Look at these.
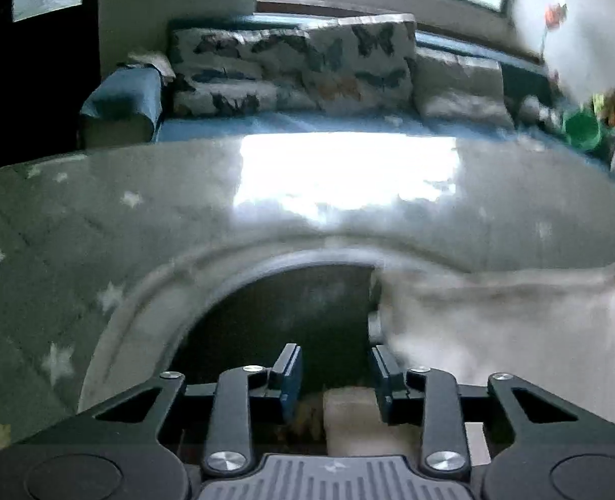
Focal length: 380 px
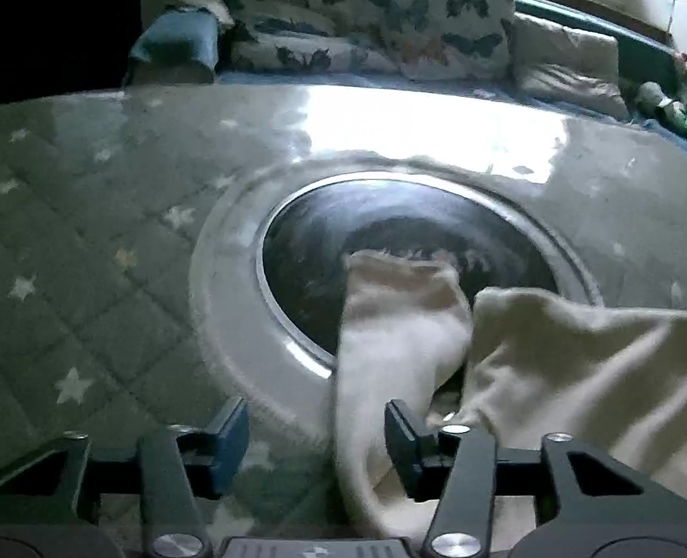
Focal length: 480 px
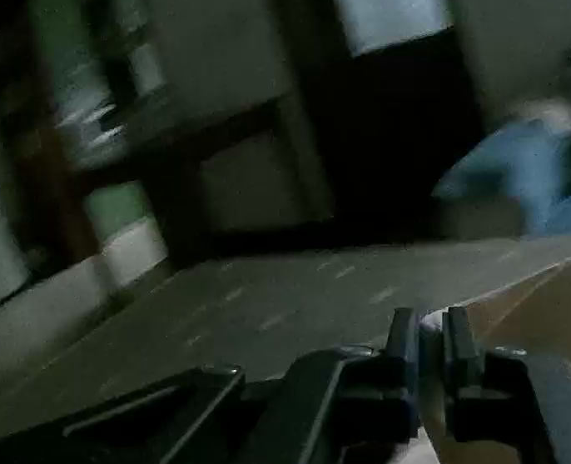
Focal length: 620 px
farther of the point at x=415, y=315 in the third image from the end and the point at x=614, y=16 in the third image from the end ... The point at x=614, y=16 in the third image from the end
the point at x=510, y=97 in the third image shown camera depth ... 2.01 m
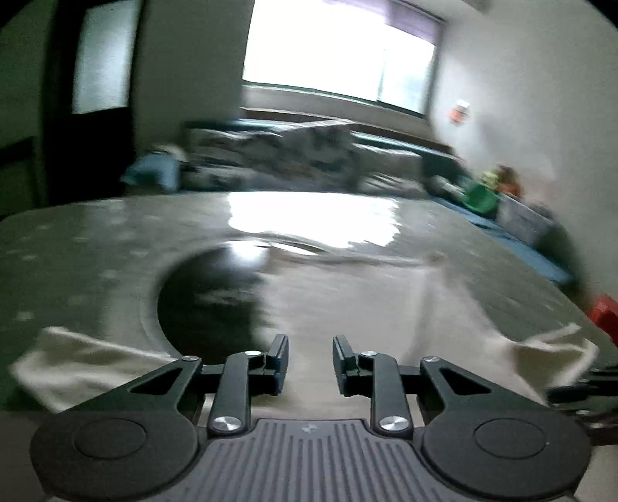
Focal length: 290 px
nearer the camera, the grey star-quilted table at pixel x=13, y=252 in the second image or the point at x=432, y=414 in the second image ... The point at x=432, y=414 in the second image
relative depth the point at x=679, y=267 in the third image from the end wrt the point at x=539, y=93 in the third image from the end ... -1.27 m
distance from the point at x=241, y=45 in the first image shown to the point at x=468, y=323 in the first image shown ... 1.50 m
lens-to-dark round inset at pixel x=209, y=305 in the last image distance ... 0.28 m
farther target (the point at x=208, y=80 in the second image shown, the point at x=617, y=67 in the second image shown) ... The point at x=617, y=67 in the second image shown
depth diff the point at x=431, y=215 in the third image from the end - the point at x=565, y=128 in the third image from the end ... -0.21 m
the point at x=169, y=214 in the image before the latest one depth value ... 3.29 m
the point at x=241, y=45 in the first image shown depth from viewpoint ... 1.37 m
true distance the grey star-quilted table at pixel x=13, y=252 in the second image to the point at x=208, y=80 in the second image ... 0.97 m
